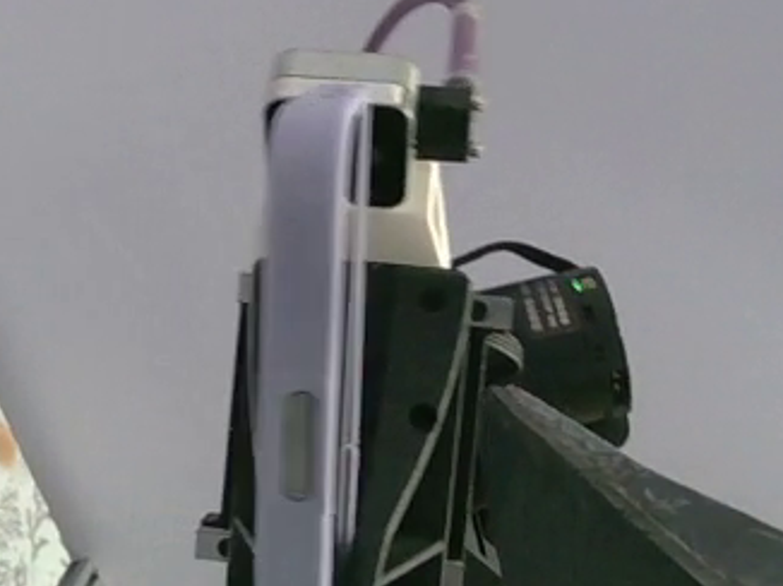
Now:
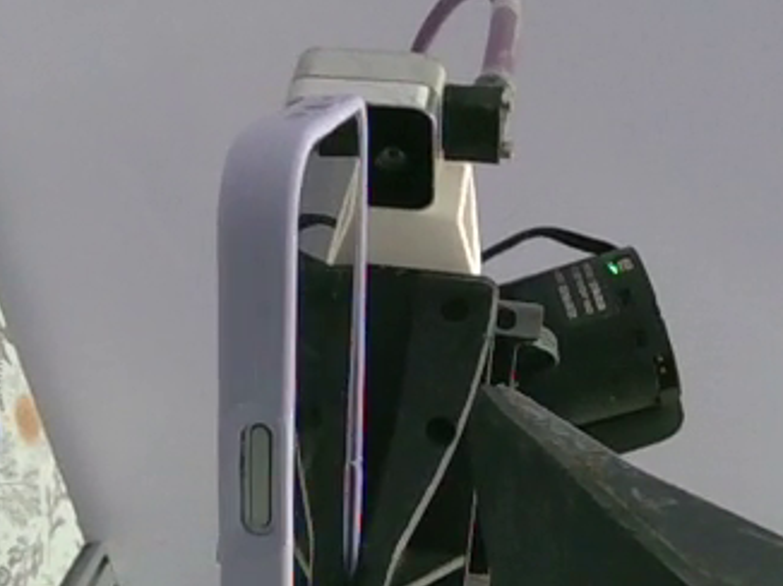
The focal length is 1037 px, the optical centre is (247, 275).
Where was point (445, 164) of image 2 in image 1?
moved
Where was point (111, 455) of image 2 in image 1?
[90, 471]
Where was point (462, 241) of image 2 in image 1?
moved
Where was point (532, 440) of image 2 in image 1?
on the gripper
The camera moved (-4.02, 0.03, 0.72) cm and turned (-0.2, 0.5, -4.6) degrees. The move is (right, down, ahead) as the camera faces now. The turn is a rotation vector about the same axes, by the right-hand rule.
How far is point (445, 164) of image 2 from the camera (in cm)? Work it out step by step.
Same point in image 1: it moved, so can't triangulate
Depth by eye ~ 30.2 cm
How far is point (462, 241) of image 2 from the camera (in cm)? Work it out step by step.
Same point in image 1: it moved, so can't triangulate
Depth by eye ~ 29.8 cm
